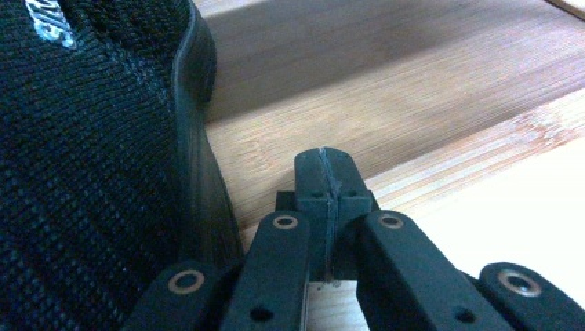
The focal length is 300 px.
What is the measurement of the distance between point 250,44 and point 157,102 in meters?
0.11

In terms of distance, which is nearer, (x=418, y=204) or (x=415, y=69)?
(x=418, y=204)

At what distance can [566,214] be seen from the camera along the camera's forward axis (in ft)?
0.36

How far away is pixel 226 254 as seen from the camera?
0.272 ft

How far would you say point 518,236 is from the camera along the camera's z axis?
0.11 m

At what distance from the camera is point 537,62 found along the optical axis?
15.1 cm

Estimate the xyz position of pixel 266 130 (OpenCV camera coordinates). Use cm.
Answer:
(-1.1, -1.6, 13.7)

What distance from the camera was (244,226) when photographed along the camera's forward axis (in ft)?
0.35

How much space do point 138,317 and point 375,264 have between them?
4.6 cm

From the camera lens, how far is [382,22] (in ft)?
0.58

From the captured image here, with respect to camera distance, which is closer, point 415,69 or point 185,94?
point 185,94

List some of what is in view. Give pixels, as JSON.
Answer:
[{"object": "black knit shoe", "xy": [90, 159]}]

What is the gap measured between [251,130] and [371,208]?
7.4cm

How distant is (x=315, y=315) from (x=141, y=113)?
0.07 metres

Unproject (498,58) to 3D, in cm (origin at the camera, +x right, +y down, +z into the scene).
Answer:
(10.8, -5.6, 15.4)

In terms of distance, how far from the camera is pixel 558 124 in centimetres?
12.8

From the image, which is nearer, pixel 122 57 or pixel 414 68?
pixel 122 57

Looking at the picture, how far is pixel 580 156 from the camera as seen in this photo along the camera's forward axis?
0.399 feet
